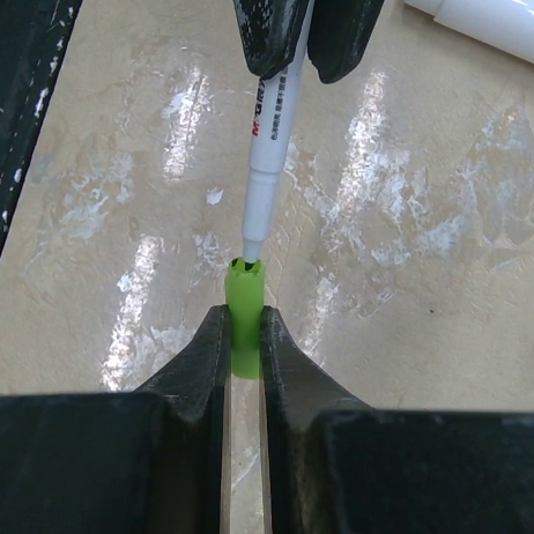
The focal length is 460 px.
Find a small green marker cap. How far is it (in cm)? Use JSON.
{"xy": [245, 284], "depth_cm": 13.3}
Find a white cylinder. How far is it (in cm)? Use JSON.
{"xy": [523, 20], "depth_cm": 24.2}
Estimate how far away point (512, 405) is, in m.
0.249
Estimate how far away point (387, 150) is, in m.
0.262
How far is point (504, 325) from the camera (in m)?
0.254
